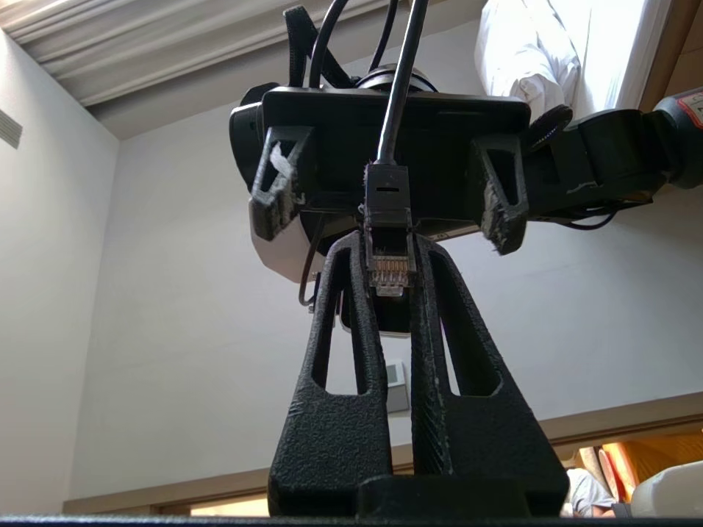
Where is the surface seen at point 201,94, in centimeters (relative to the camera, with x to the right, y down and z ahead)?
(-81.9, -91.8, 258.2)

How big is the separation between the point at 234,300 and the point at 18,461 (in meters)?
0.962

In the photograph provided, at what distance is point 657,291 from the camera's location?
1.570m

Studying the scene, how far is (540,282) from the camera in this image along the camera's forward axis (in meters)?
1.702

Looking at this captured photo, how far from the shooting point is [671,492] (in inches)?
9.88

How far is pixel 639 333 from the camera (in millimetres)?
1532

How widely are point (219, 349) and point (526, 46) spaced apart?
5.196ft

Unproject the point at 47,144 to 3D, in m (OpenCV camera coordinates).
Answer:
(-1.419, -0.555, 2.200)

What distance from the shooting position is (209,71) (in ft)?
8.118

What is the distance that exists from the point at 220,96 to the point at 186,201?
2.156ft

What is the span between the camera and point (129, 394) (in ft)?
6.443

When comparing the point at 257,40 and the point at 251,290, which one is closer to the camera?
the point at 251,290

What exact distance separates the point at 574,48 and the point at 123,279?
2.080m

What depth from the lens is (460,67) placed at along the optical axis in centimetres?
223.9

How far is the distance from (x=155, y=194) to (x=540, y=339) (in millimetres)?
1956

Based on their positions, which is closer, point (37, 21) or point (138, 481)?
point (138, 481)

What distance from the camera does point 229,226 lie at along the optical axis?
221.7 cm

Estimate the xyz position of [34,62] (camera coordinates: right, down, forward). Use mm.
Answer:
(-1509, -956, 2245)

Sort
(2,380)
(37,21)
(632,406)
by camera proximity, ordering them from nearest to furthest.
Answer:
1. (632,406)
2. (2,380)
3. (37,21)

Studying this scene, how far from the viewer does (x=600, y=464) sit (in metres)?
1.479

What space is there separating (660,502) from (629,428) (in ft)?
4.613

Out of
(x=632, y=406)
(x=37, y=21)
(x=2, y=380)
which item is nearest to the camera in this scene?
(x=632, y=406)
